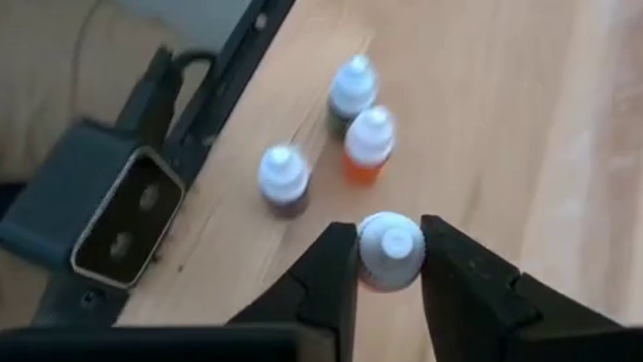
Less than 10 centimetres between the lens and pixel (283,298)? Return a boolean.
true
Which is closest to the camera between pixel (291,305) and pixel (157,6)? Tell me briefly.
Pixel (291,305), by the look of it.
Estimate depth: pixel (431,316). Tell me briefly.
About 9.3 centimetres from the camera.
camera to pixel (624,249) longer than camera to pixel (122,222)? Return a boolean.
true
